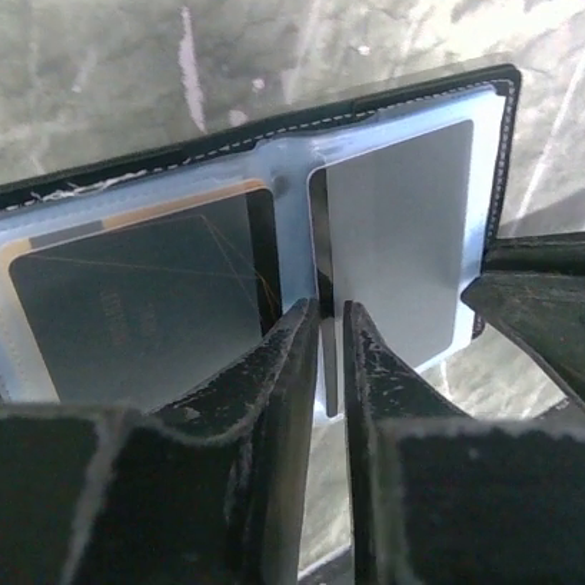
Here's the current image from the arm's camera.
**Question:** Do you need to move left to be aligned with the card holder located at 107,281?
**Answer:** Yes.

